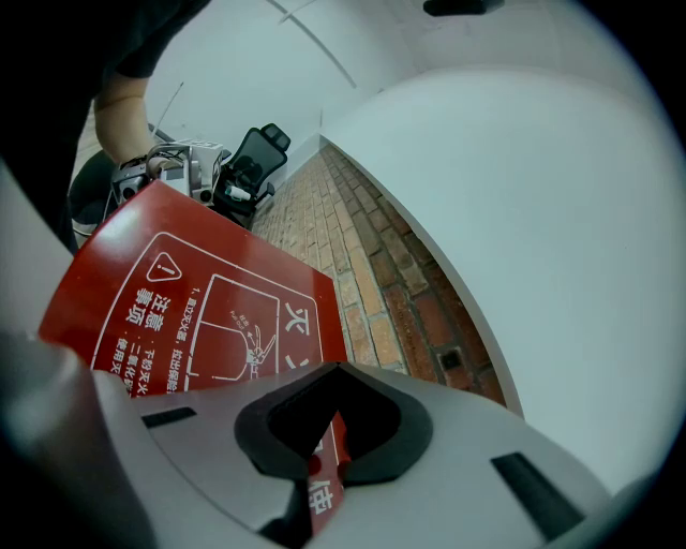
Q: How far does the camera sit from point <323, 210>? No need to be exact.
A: 79 cm
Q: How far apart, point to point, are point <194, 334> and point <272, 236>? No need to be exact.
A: 117 cm
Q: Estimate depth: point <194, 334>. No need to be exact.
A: 6 cm
